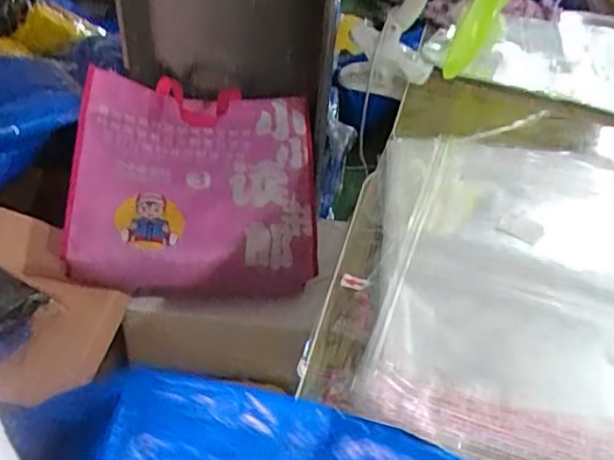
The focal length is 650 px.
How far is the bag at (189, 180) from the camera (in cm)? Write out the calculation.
Edge pixels: (70, 180), (314, 180)
Actual span ≈ 34.2 cm
Span in pixels = 314 - 70 = 244 px
Distance = focal length · actual span / span in pixels = 650 · 34.2 / 244 = 91.1 cm
